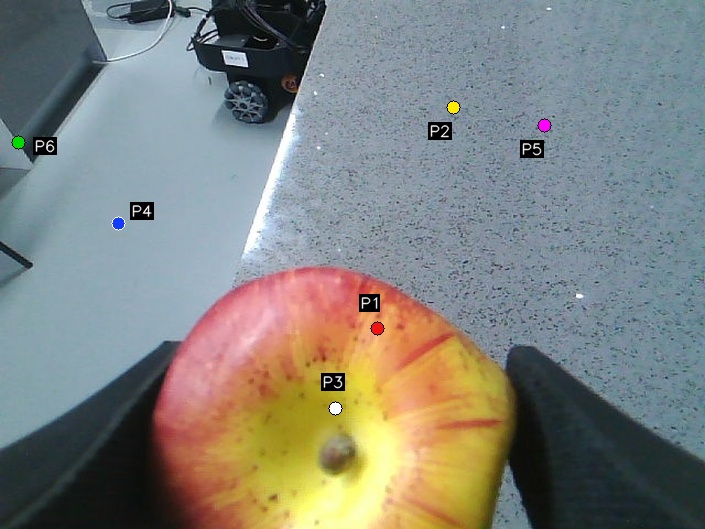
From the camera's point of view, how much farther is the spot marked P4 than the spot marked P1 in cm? 155.4cm farther.
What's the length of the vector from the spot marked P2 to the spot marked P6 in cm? Estimated: 172.9cm.
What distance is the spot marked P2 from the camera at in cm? About 55.6cm from the camera.
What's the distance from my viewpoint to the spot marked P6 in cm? The depth is 179.2cm.
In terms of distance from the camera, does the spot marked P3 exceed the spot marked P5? No
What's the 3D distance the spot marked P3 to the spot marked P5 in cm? The distance is about 49.6cm.
